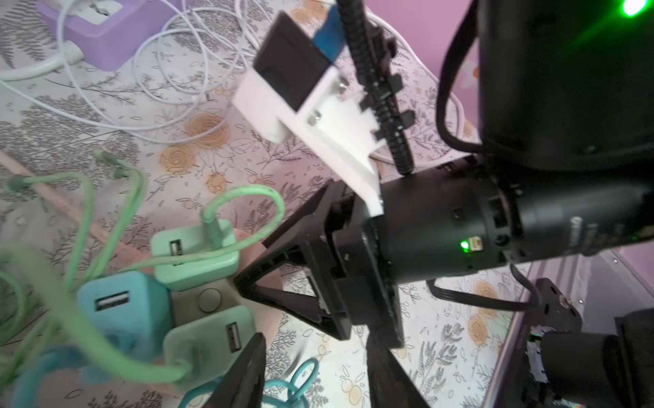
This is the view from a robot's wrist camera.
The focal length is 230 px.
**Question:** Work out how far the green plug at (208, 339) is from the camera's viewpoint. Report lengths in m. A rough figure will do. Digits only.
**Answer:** 0.11

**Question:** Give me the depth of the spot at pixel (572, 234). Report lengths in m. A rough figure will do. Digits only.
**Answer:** 0.09

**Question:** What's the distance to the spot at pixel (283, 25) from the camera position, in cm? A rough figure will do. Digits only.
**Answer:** 9

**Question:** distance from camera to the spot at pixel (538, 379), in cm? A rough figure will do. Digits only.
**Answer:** 24

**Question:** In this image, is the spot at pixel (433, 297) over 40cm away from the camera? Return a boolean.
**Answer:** False

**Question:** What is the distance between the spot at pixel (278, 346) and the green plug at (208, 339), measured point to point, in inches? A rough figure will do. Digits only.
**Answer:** 4

